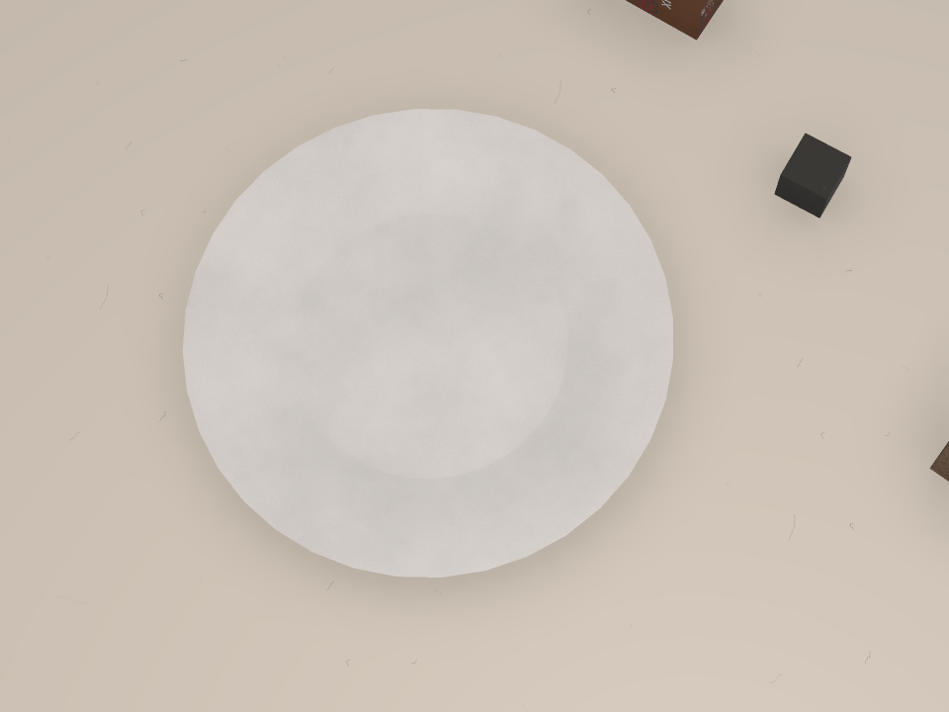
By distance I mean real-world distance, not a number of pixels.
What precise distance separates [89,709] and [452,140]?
0.307 m

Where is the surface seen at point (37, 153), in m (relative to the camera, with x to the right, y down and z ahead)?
(-0.210, -0.097, 0.926)

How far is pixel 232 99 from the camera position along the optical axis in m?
0.932

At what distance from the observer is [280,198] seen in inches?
35.43

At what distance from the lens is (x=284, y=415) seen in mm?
876

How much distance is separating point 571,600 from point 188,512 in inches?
6.98

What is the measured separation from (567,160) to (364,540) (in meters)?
0.201

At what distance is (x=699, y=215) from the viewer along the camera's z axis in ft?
2.975

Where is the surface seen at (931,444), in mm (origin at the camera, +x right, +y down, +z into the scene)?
(206, 40, 871)

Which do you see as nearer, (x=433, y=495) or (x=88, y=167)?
(x=433, y=495)

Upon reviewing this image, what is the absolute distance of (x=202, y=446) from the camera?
2.892 ft

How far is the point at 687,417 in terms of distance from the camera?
2.881 ft

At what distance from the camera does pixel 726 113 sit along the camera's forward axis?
921 millimetres

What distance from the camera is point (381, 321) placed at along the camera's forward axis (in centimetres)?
89.2

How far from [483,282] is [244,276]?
0.111 metres
